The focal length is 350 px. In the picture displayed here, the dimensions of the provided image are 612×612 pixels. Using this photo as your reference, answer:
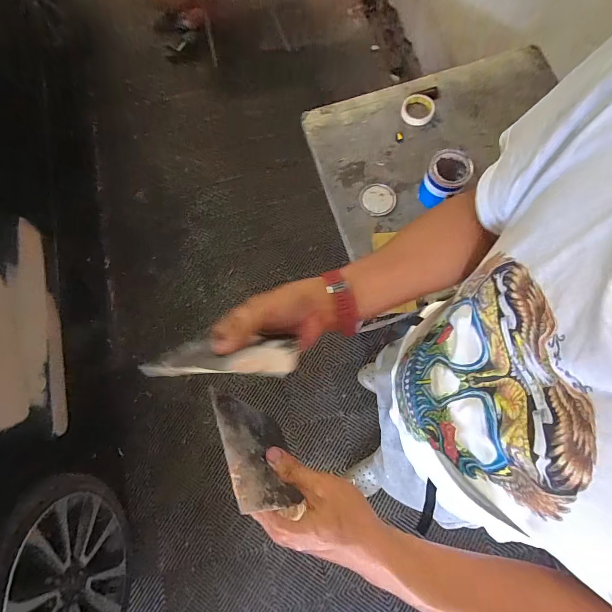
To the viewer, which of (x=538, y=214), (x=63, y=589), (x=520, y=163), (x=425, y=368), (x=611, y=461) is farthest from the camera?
(x=63, y=589)

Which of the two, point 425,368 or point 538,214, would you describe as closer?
point 538,214

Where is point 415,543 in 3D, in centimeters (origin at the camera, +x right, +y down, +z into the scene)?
(9.8, 21.3, 31.0)

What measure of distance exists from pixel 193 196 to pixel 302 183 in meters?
0.538

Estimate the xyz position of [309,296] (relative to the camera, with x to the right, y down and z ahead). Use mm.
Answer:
(4, -11, 389)

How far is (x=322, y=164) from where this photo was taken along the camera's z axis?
3.227 ft

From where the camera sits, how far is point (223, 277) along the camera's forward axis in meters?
1.616

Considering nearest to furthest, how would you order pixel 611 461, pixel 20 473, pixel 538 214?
1. pixel 611 461
2. pixel 538 214
3. pixel 20 473

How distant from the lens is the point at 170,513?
4.557 ft

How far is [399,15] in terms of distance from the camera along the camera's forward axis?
2.031 m

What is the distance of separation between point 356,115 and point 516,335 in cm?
97.3

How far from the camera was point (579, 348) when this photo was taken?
0.710 ft

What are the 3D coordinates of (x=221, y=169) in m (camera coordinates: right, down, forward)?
(-0.427, -0.694, 1.760)

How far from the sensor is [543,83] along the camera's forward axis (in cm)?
101.9

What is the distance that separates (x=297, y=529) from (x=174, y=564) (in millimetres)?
1433

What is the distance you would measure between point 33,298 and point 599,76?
1.412m

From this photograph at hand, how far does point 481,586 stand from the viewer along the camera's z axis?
0.286 meters

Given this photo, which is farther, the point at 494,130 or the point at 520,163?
the point at 494,130

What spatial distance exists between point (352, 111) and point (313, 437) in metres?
1.187

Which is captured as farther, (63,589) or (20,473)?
(20,473)

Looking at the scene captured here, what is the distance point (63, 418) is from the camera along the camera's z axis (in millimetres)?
1140

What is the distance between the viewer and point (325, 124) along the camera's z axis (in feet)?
3.399

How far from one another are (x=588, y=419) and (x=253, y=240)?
155.3cm
